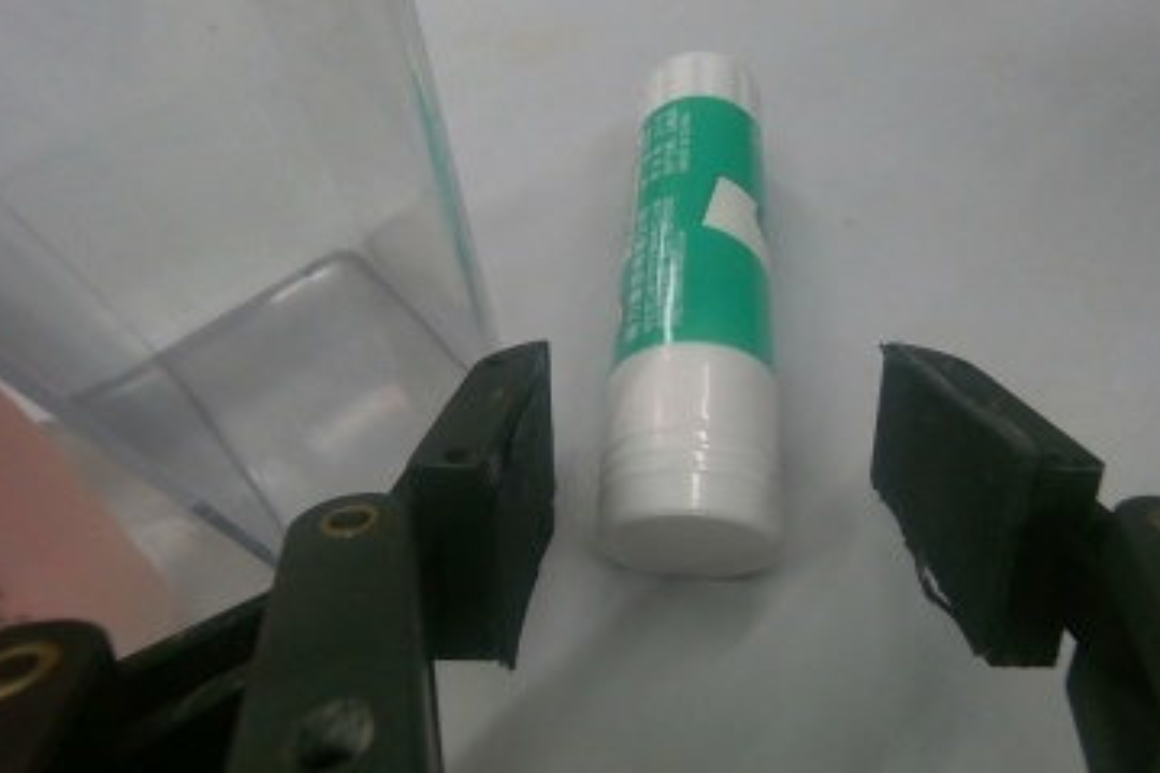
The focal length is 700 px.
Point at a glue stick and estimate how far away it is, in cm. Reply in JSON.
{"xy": [687, 513], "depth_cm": 8.7}
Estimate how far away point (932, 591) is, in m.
0.105
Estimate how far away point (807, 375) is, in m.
0.127
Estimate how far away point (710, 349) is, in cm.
9.9
